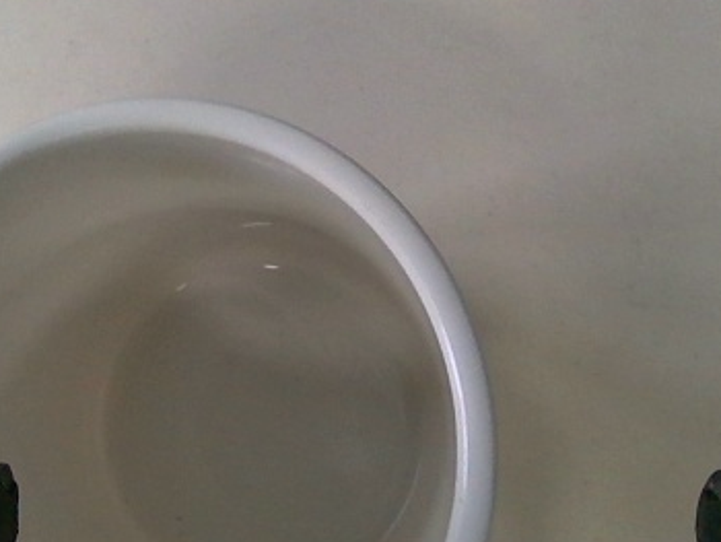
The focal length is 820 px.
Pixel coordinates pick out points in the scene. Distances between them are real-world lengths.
Measure the spot at pixel (505, 421) to the spot at pixel (307, 442), straight line.
4.4 centimeters
What's the depth of the spot at pixel (505, 421) in this frame?
18.2 centimeters
What is the depth value of the spot at pixel (307, 442)?
18.3 centimeters
How far would I have to move to get from the spot at pixel (610, 489) to the spot at pixel (268, 89) in a straight line?
12.1 centimeters
How far would I have to move to get from the spot at pixel (147, 312) to the spot at pixel (478, 46) in a straight line?
10.1 centimeters
Can you tell how far the spot at pixel (478, 46) is from the camera?
20.0 centimeters
